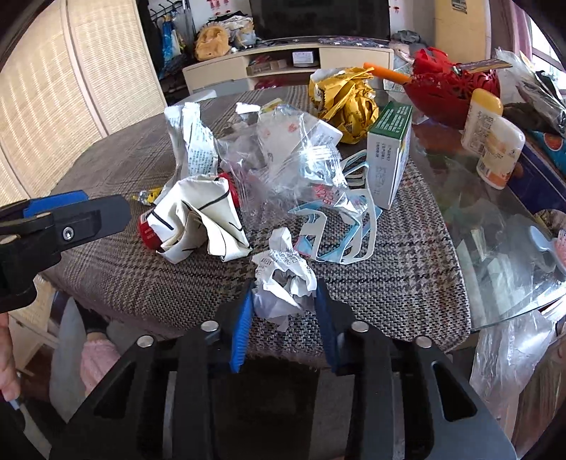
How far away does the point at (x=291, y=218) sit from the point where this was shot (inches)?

6.9 inches

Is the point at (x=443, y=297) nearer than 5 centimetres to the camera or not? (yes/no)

no

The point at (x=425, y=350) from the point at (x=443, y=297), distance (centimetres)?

8.2 centimetres

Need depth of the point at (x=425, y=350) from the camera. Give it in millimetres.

55 millimetres

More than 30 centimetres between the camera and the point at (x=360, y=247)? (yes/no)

no

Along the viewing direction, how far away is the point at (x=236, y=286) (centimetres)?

14.3 centimetres

